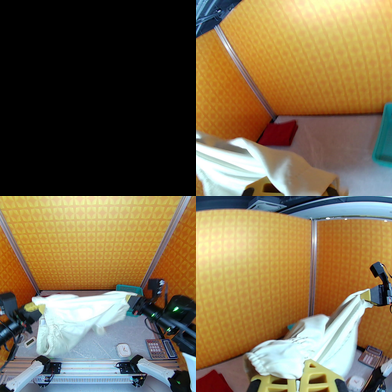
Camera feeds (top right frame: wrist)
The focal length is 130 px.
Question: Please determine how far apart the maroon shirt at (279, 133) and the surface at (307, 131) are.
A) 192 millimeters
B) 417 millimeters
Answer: A

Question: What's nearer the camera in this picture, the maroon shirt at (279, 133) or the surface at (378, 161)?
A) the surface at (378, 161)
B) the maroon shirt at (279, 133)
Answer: A

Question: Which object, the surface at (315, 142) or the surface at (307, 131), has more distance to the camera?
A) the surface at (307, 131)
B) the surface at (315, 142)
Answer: A

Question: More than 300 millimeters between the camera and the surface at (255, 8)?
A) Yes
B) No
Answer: A

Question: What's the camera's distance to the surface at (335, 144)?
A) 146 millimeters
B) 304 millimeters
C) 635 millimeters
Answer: C

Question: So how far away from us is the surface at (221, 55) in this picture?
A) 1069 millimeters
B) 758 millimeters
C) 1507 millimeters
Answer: B

